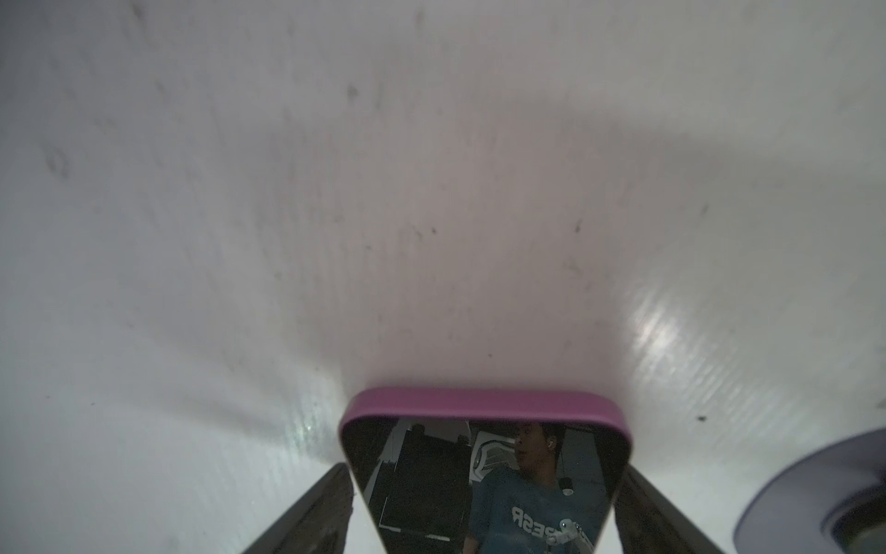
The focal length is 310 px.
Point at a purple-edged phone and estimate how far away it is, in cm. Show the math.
Position in the image: (487, 472)
Edges: (352, 470), (624, 470)
Size in pixels = 624 - 352 = 272 px
Real size ≈ 7.4 cm
Depth = focal length × real size / size in pixels = 310 × 7.4 / 272 = 8.4 cm
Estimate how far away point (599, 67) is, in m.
0.05
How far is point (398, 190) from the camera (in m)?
0.06
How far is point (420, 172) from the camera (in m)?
0.06
